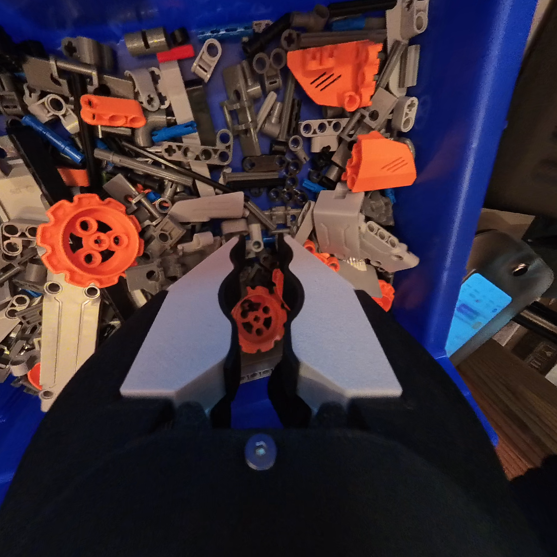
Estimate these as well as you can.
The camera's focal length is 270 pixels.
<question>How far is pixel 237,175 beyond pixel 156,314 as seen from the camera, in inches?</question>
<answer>2.0 inches.</answer>
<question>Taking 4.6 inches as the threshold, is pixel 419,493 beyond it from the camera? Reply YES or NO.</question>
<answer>NO.</answer>
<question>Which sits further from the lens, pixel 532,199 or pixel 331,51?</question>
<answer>Pixel 532,199.</answer>
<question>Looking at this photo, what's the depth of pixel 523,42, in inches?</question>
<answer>4.0 inches.</answer>
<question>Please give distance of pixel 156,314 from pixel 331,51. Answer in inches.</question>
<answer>5.2 inches.</answer>
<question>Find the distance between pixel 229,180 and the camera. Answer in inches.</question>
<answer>5.2 inches.</answer>
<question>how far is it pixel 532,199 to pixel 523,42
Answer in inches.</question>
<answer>4.6 inches.</answer>
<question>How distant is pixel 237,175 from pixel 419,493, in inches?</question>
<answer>5.1 inches.</answer>
